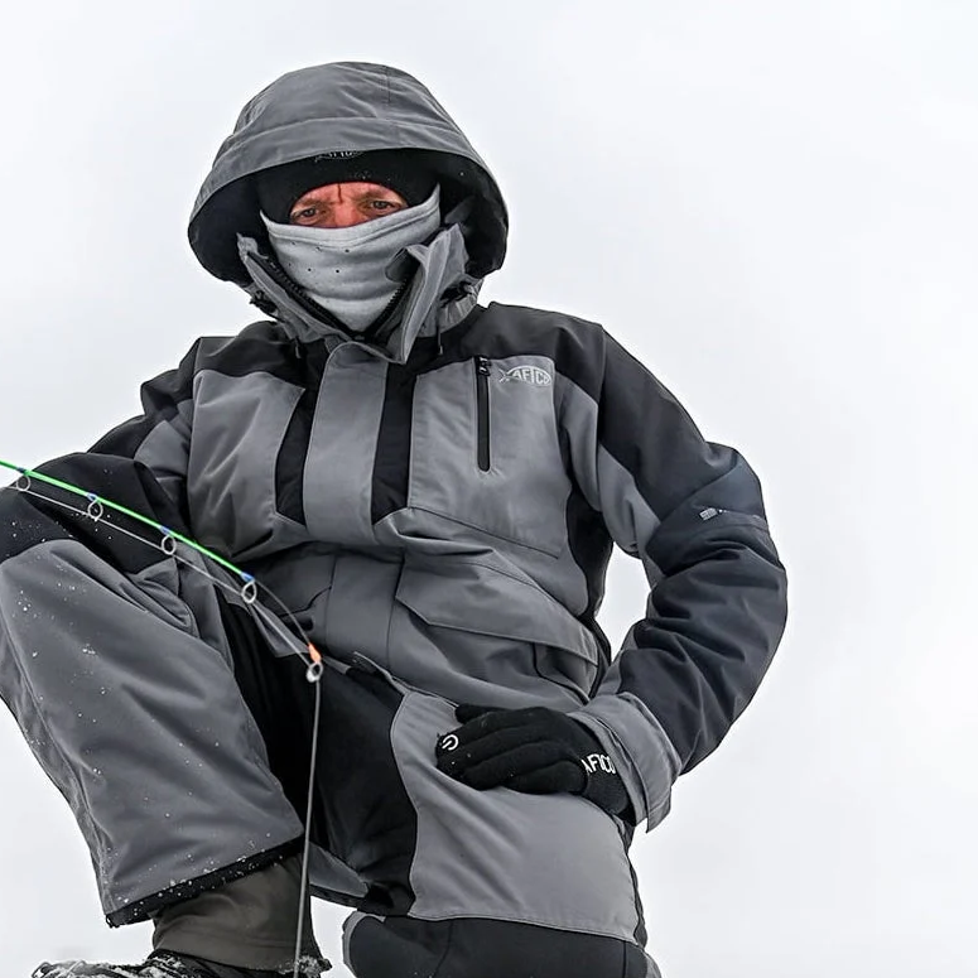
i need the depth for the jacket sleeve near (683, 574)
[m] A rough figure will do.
2.4 metres.
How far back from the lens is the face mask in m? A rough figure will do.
2.5 metres.
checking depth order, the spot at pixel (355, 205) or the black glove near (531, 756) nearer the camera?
The black glove near (531, 756).
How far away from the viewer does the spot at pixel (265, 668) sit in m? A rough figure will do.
2.4 metres.
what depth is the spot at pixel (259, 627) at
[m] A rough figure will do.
2.4 metres.
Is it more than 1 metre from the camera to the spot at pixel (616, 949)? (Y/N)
Y.
